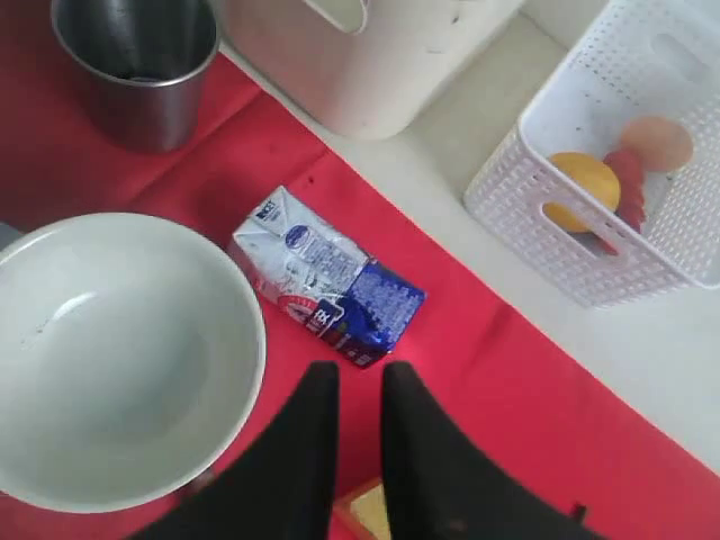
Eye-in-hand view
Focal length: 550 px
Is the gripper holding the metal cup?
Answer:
No, it isn't.
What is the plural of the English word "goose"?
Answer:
Geese
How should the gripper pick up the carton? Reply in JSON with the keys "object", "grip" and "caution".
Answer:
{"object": "carton", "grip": "close the fingers gently on two opposite long sides", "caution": "avoid squeezing hard, as the carton could crush or leak"}
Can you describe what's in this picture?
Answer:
A dark gripper reaches over a red surface with a white bowl, a blue and white carton and a metal cup, near a white basket holding a few rounded, colourful items.
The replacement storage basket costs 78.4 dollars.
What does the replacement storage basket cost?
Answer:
The replacement storage basket costs 78.4 dollars.
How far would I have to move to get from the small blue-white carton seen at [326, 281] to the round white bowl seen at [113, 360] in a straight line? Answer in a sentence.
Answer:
The straight-line distance between the small blue-white carton seen at [326, 281] and the round white bowl seen at [113, 360] is 11.4 centimeters.
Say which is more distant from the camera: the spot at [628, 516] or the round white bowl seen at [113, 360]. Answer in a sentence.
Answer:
Of the spot at [628, 516] and the round white bowl seen at [113, 360], the camera is farther from the spot at [628, 516].
